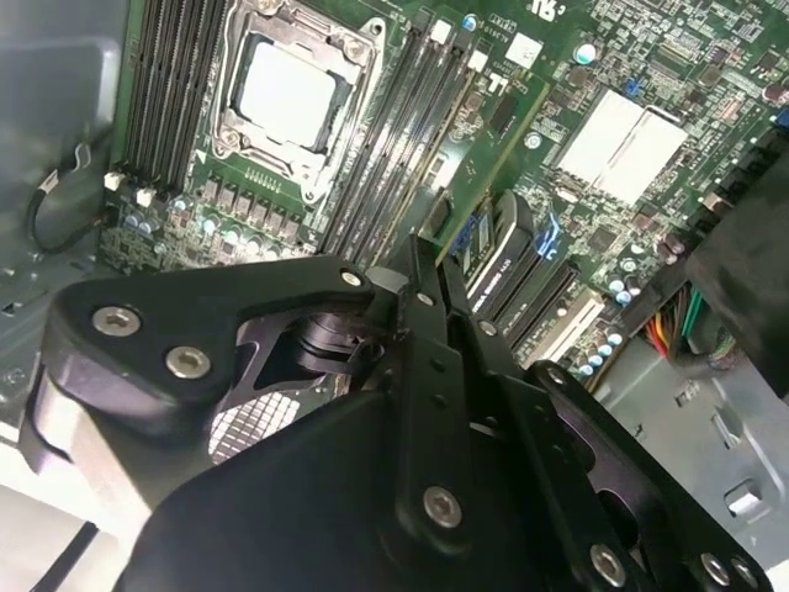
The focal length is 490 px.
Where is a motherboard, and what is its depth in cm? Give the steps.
Position in the image: (286, 128)
Edges: (106, 188), (720, 188)
Span in the image = 720 − 106 = 614 px
True span ≈ 32.9 cm
Depth = focal length × true span ÷ span in the image = 490 × 32.9 ÷ 614 = 26.3 cm
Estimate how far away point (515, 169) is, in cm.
25.3
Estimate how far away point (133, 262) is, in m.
0.32
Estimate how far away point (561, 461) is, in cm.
8.3
